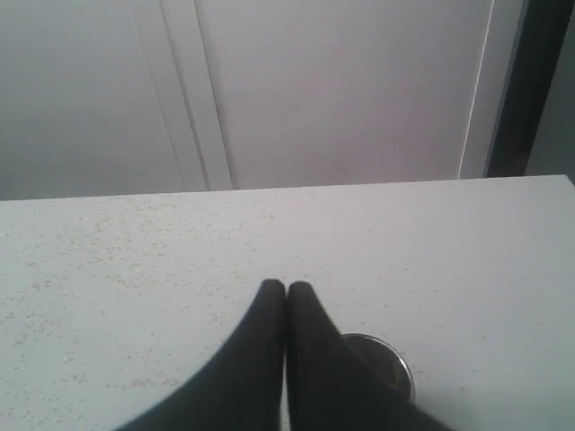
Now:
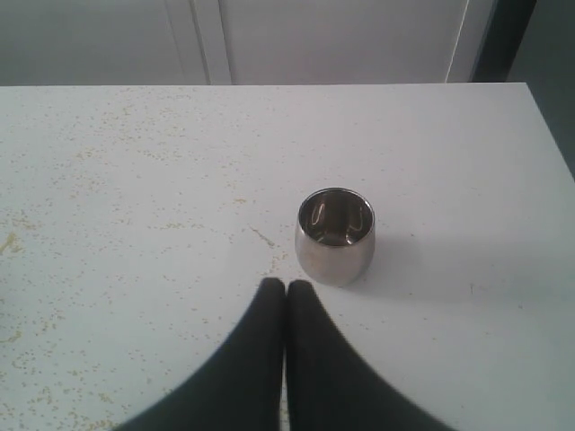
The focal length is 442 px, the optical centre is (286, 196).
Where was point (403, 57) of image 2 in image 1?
[412, 155]
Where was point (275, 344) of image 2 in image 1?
on the gripper
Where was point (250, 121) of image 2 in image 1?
[244, 238]
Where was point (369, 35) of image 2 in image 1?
[374, 134]
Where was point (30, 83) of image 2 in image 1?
[21, 198]
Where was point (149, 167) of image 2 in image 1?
[118, 302]
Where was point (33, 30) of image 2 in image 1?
[26, 144]
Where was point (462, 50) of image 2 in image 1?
[474, 145]
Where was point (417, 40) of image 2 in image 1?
[425, 137]
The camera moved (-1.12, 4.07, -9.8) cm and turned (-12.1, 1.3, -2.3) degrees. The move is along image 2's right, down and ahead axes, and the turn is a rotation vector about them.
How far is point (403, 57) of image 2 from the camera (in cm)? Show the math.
Same point in image 1: (412, 155)
Lens distortion: small
Without the rotation = (412, 155) rotated by (12.1, -1.3, 2.3) degrees = (410, 63)
Parallax in x = 410 − 403 = 7 px, too small to triangulate
Estimated depth ≈ 107.8 cm
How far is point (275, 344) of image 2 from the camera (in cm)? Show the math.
Same point in image 1: it moves with the camera, so can't triangulate
Estimated depth ≈ 8.4 cm
